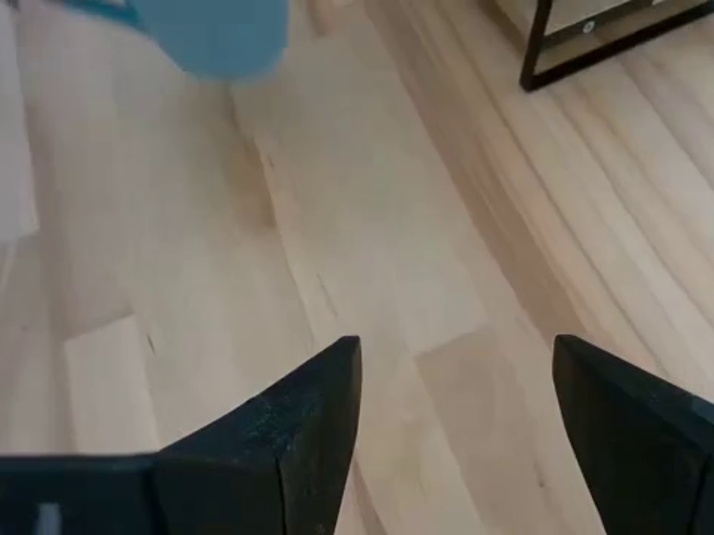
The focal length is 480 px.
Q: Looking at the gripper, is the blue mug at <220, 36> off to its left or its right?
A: left
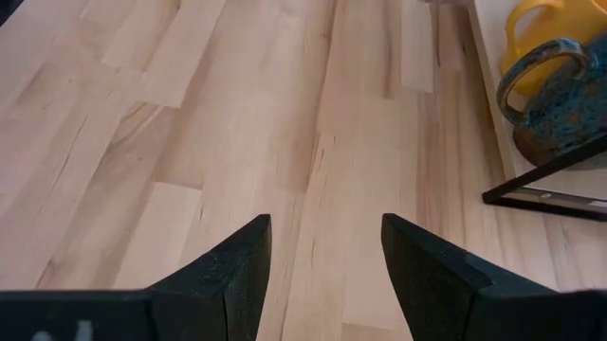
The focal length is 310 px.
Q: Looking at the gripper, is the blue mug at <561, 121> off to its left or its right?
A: right
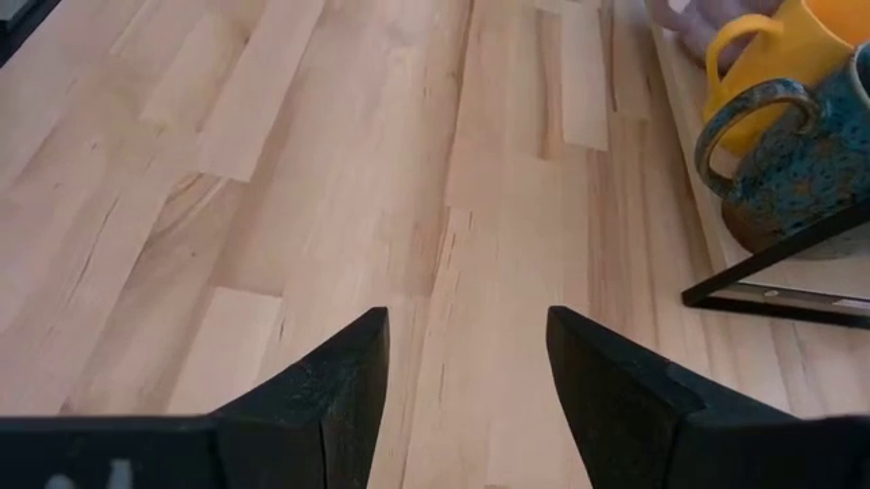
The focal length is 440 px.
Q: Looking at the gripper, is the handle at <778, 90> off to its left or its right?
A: right
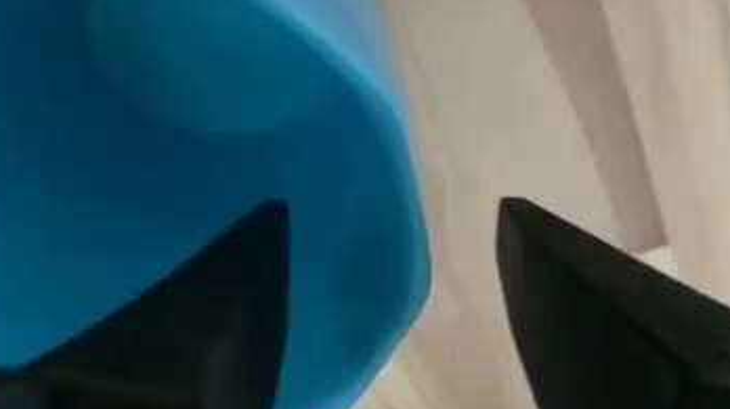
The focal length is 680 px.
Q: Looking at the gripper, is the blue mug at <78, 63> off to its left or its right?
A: left
